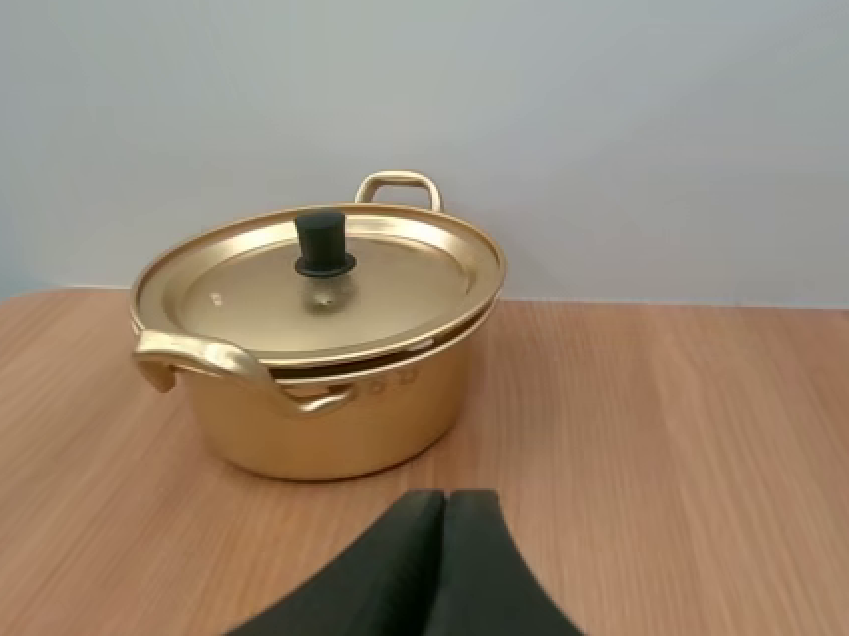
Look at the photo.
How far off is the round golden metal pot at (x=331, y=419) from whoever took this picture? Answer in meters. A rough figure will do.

Approx. 0.32 meters.

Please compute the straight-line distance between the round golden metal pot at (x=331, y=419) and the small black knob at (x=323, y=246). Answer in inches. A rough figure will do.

Approx. 3 inches.

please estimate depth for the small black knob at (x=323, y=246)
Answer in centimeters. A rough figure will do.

Approx. 35 centimeters.

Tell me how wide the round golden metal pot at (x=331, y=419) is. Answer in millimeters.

Approx. 145 millimeters.

